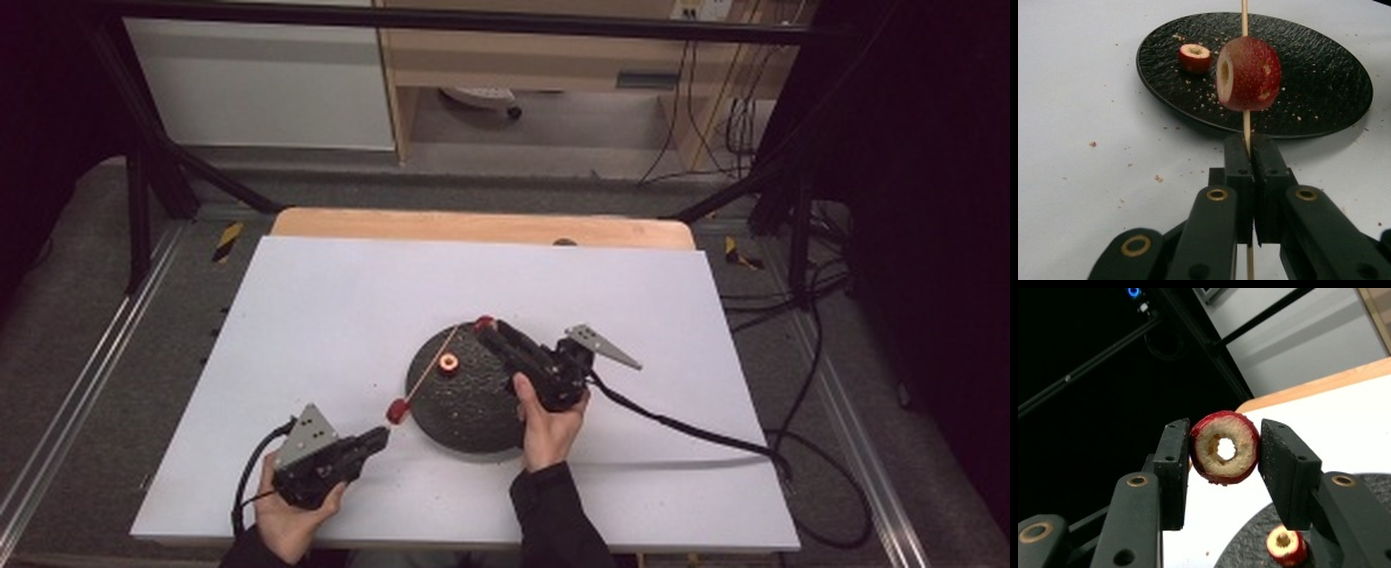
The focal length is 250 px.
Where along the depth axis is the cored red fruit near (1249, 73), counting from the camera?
79 mm
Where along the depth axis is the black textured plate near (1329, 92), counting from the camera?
214 mm
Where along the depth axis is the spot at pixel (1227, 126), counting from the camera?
164 mm
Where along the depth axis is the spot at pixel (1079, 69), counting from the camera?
240 mm
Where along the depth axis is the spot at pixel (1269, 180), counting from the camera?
73 mm
